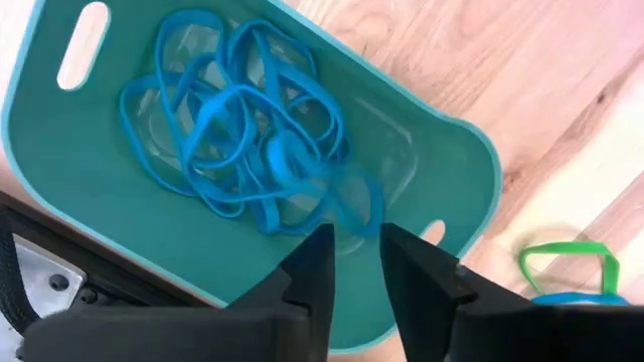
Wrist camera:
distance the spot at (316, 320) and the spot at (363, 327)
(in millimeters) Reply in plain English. Measured in 3D, the distance from the spot at (316, 320) to the spot at (363, 327) is 73 millimeters.
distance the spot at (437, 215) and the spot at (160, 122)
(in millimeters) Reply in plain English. Measured in 3D, the distance from the spot at (437, 215) to the spot at (160, 122) is 132 millimeters.
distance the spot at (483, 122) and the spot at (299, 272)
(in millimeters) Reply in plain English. Measured in 3D, the distance from the spot at (483, 122) to the spot at (299, 272) is 131 millimeters.
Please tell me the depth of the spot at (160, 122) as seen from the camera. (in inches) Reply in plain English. The range from the camera to the spot at (160, 122) is 6.0 inches.
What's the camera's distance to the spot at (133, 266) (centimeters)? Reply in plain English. In camera coordinates, the spot at (133, 266) has a depth of 18.2 centimeters.
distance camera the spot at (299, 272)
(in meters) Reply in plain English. In this image, the depth of the spot at (299, 272) is roughly 0.069 meters.
